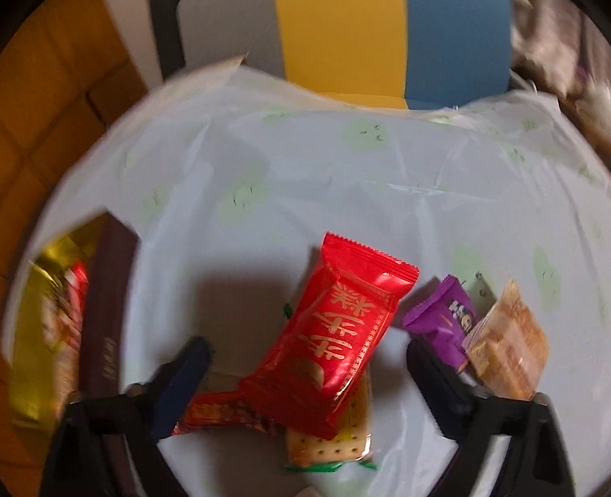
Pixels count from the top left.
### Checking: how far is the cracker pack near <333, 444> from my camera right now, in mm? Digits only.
107

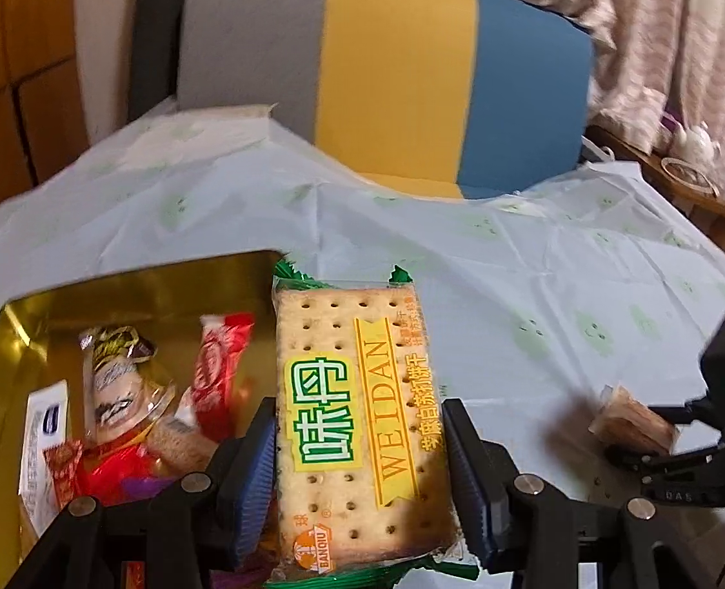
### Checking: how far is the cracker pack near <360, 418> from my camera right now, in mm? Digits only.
106

